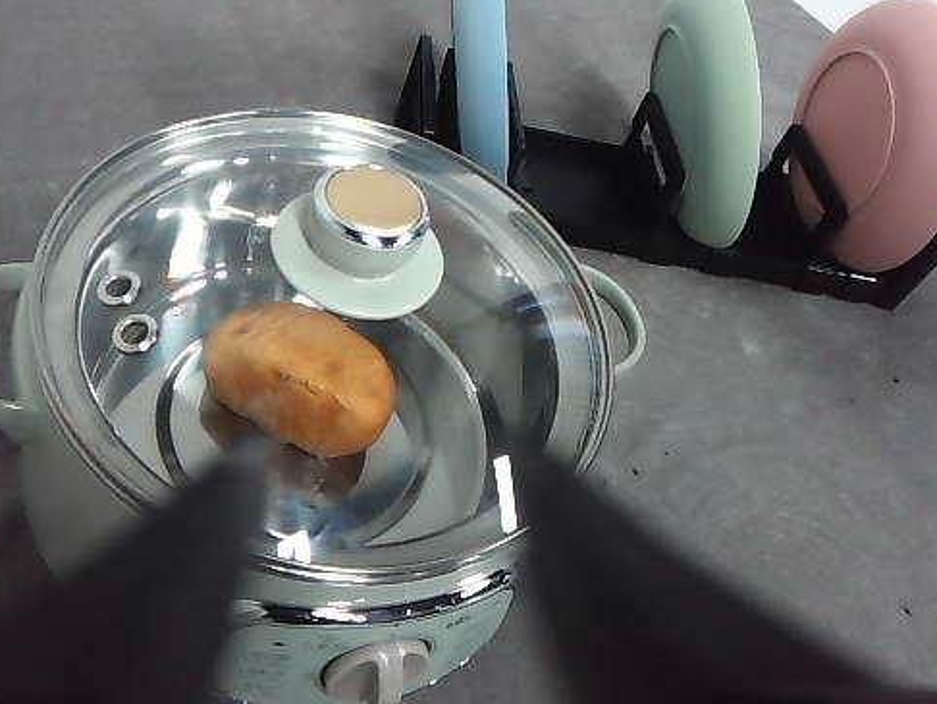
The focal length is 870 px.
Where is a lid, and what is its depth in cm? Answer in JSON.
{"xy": [164, 242], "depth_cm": 40.2}
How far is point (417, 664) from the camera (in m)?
0.320
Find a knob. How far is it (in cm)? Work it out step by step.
Pixel: (374, 674)
Edges: (324, 671), (425, 671)
Span in pixels = 425 - 324 = 101 px
Actual span ~ 3.8 cm
Distance = focal length * actual span / span in pixels = 870 * 3.8 / 101 = 32.7 cm
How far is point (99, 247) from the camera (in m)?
0.365
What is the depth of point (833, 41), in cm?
66.4
